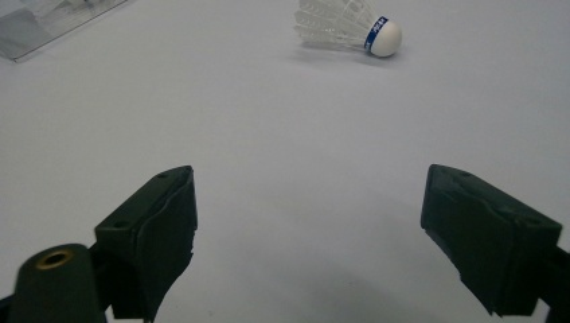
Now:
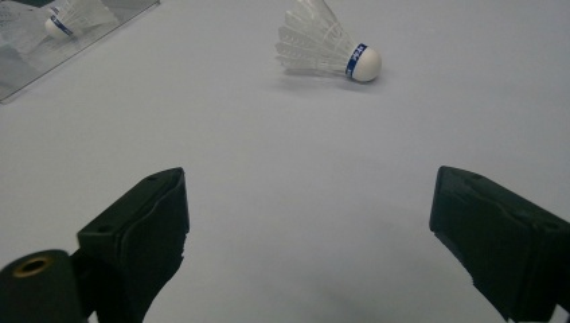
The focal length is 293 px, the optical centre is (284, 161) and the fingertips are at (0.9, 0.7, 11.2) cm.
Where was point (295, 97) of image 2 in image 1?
[311, 69]
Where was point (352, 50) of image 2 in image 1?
[373, 23]
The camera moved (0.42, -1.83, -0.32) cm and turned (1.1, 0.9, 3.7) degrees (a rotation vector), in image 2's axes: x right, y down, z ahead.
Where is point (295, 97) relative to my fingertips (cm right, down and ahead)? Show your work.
In image 1: (311, 69)
Lens distortion: small
Corrected for the turn = (311, 69) rotated by (-1.1, -0.9, -3.7) degrees = (300, 74)
Disparity in y = 74 − 97 = -23 px
Pixels from centre = 74 − 161 = -87 px
Depth = (focal length × move down − pixels from centre × move ahead) ÷ disparity = (293 × (-1.83) − (-87) × (-0.32)) ÷ (-23) = (-536.19 − 27.84) ÷ (-23) = -564.03 ÷ (-23) = 24.5 cm
Right of the camera = (x − centre x) × depth ÷ focal length = (295 − 284) × 24.5 ÷ 293 = 0.9 cm
Down from the camera = (y − centre y) × depth ÷ focal length = (97 − 161) × 24.5 ÷ 293 = -5.4 cm
From the fingertips = (right, down, depth) − fingertips = (0.9, -5.4, 24.5) − (0.9, 0.7, 11.2) = (0.0, -6.1, 13.3) cm
Between the fingers? no
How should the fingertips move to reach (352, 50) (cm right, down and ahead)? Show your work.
In image 1: (373, 23)
Lens distortion: small
Corrected for the turn = (373, 23) rotated by (-1.1, -0.9, -3.7) degrees = (358, 25)
Disparity in y = 25 − 50 = -25 px
Pixels from centre = 25 − 161 = -136 px
Depth = (focal length × move down − pixels from centre × move ahead) ÷ disparity = (293 × (-1.83) − (-136) × (-0.32)) ÷ (-25) = (-536.19 − 43.52) ÷ (-25) = -579.71 ÷ (-25) = 23.2 cm
Right of the camera = (x − centre x) × depth ÷ focal length = (352 − 284) × 23.2 ÷ 293 = 5.4 cm
Down from the camera = (y − centre y) × depth ÷ focal length = (50 − 161) × 23.2 ÷ 293 = -8.8 cm
From the fingertips = (right, down, depth) − fingertips = (5.4, -8.8, 23.2) − (0.9, 0.7, 11.2) = (4.5, -9.5, 12.0) cm
Between the fingers? no
